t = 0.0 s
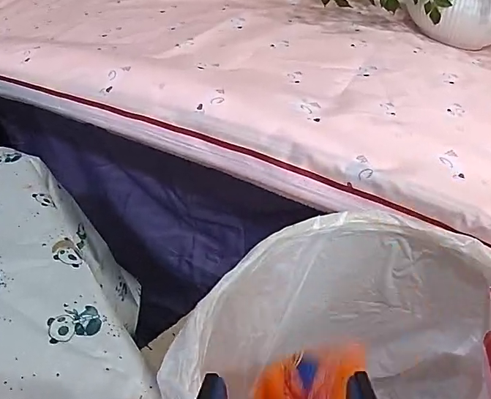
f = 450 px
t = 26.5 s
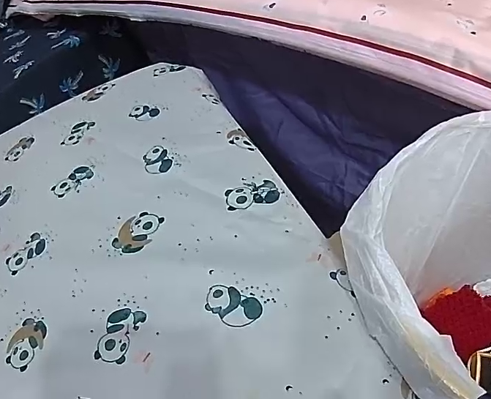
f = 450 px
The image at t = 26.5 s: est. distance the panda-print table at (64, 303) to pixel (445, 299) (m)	0.307
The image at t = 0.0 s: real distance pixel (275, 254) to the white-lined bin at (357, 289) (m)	0.096
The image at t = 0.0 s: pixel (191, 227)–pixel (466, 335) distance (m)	0.471
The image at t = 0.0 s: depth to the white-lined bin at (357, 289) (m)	0.347
